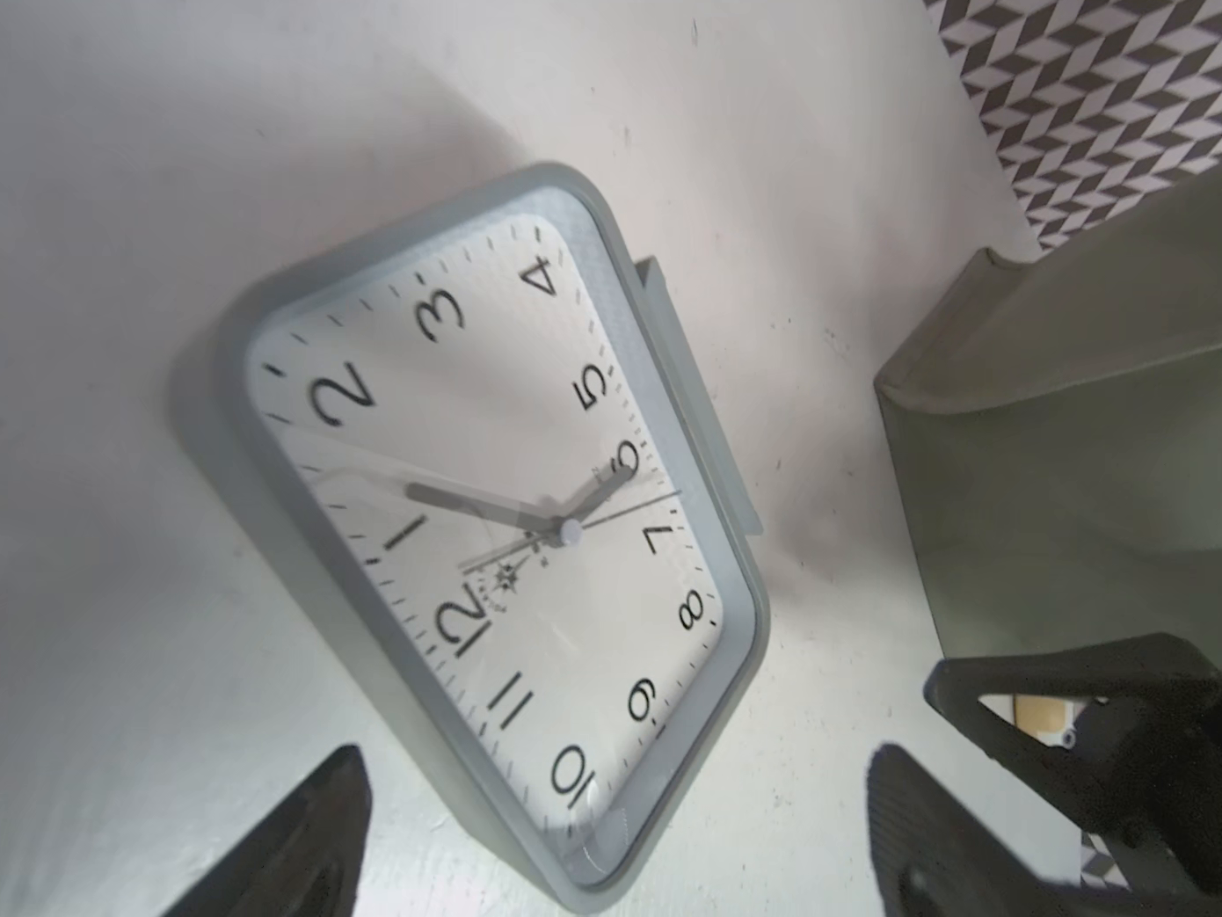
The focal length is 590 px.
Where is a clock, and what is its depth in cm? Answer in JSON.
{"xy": [446, 417], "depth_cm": 13.5}
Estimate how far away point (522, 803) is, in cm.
13.9
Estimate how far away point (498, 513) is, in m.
0.142
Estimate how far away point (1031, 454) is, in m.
0.298
